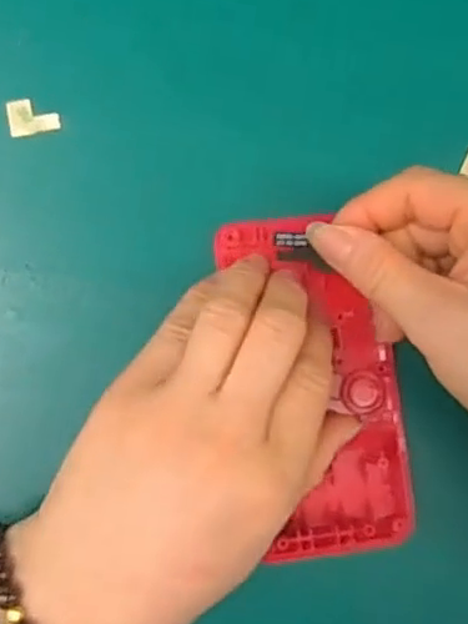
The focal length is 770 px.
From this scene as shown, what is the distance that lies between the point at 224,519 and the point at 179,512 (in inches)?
0.53

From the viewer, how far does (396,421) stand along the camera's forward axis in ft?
0.948

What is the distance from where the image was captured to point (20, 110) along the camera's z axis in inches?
11.20

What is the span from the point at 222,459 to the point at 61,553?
0.056 metres

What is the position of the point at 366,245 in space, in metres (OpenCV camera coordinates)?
(0.045, -0.023, 0.258)

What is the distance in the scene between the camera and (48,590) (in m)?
0.235

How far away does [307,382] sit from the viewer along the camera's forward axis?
0.250 metres

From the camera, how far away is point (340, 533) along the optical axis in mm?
280

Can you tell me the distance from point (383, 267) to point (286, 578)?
144mm

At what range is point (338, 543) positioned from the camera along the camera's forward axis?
0.919 ft

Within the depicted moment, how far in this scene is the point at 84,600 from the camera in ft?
0.764

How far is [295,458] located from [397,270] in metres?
0.069

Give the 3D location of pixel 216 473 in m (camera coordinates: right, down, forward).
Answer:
(-0.005, 0.047, 0.229)

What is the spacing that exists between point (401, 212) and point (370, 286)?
0.028 m

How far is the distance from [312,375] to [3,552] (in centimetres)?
10.9

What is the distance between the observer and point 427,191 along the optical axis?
0.816 feet

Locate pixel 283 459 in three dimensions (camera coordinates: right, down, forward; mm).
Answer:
(15, 44, 237)

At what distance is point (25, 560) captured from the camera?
0.782 ft
